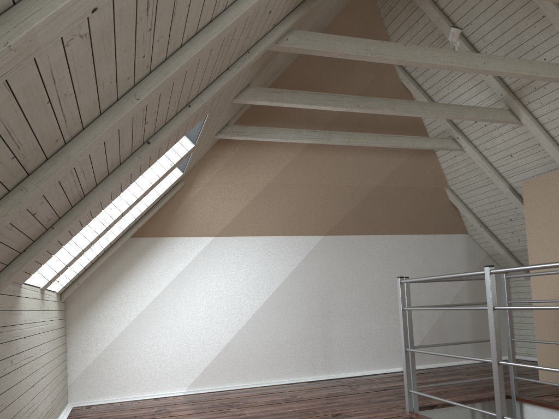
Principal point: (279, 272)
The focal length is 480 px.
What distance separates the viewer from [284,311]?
13.9 ft

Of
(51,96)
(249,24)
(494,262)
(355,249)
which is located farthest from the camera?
(494,262)

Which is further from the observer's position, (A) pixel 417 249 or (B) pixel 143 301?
(A) pixel 417 249

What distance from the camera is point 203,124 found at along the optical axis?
2644 mm

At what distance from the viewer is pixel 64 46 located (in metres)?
0.87

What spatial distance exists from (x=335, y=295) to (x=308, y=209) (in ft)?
2.73

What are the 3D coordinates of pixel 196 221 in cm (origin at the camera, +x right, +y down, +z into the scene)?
(-68, -42, 397)

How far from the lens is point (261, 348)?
414 cm

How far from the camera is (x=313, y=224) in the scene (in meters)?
4.30

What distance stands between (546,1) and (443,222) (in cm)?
230

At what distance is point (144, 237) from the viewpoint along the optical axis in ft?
12.8

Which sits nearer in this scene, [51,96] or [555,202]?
[51,96]

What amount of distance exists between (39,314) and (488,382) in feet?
10.5

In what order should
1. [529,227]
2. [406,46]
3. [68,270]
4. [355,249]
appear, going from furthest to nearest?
[355,249] → [529,227] → [68,270] → [406,46]

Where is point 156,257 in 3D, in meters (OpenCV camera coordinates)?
(-1.01, -0.12, 3.93)

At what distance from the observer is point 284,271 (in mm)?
4258

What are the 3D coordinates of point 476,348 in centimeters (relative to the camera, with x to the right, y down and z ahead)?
(198, 77, 481)

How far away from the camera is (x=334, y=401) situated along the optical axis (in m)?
3.32

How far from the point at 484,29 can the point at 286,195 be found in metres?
1.84

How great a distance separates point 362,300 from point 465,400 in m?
1.50

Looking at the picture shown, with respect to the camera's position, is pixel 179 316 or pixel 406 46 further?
pixel 179 316

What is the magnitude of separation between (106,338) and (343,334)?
2041 mm

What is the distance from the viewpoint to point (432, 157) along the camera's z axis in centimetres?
427
